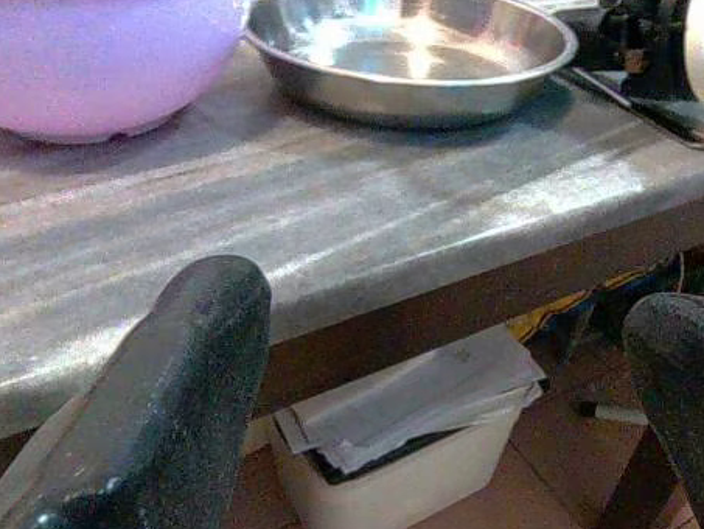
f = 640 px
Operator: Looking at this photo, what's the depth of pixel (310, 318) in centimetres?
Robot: Approximately 18 centimetres
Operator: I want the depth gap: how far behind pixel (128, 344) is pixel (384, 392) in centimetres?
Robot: Approximately 65 centimetres
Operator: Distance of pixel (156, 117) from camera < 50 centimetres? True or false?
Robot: True
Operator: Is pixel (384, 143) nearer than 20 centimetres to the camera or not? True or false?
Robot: False
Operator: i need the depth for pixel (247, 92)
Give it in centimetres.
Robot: Approximately 28 centimetres
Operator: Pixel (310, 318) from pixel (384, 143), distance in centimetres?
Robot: Approximately 10 centimetres
